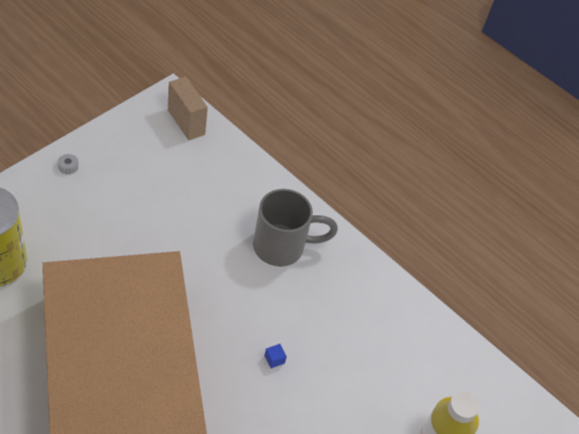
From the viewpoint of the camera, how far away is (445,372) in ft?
3.61

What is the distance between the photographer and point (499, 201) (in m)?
2.14

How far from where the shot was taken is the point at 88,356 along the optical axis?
0.97 meters

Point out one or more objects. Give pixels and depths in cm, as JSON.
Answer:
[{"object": "box", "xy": [187, 108], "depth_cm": 122.5}, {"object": "mug", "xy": [287, 216], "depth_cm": 118.1}, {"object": "bottle", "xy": [453, 415], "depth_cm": 95.6}, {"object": "gear", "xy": [68, 164], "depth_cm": 121.5}]

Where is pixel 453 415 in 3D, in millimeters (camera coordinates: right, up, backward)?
(171, -207, -956)

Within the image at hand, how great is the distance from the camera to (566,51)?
7.619 feet

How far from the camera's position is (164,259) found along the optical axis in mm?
1054

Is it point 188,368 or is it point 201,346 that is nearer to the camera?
point 188,368

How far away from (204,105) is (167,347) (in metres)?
0.38

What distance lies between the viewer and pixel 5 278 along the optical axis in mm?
1078

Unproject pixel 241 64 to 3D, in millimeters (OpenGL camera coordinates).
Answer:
(-121, 382, -2295)

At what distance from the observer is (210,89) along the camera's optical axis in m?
2.23

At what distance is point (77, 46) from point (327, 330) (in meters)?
1.39

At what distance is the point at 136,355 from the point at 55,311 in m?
0.10

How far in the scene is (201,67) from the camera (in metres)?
2.27

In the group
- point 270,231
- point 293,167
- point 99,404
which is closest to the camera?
point 99,404

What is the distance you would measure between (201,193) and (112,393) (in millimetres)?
350
